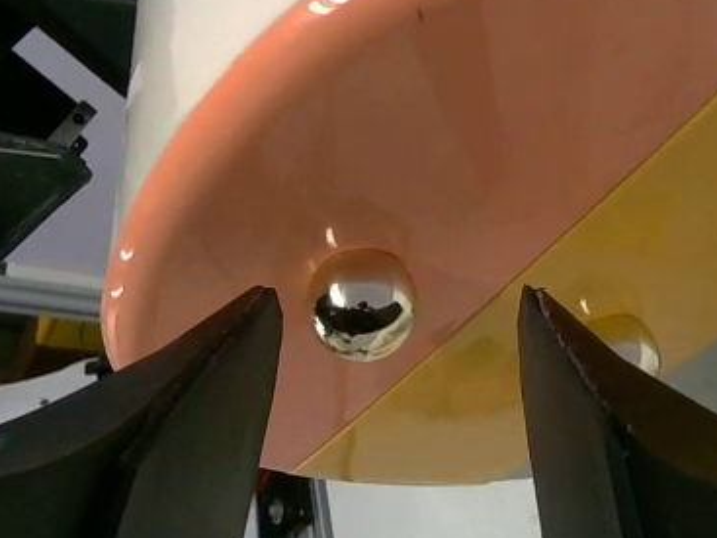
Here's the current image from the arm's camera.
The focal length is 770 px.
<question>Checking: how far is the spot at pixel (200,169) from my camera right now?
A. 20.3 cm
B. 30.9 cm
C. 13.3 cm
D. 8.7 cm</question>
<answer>C</answer>
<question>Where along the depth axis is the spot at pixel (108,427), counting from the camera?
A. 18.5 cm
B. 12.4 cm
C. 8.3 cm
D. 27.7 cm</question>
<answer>C</answer>
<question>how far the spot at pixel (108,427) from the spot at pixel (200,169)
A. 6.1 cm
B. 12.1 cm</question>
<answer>A</answer>
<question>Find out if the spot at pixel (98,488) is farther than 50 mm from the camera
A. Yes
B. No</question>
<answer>A</answer>
